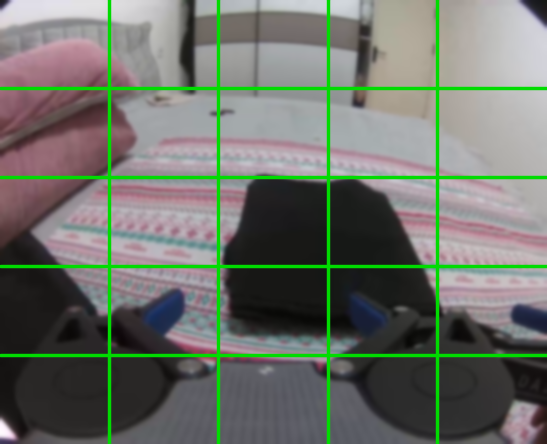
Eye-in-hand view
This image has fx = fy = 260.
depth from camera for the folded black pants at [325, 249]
11 in

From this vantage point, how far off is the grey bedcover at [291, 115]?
38 in

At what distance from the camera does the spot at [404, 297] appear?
9 in

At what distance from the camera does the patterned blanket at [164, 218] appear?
14 in

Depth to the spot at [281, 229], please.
12 in

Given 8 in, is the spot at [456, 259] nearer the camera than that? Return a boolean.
false

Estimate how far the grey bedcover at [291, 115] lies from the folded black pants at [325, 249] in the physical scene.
33 in

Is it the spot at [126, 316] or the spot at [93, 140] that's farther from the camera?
the spot at [93, 140]

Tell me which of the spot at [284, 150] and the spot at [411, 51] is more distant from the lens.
the spot at [411, 51]

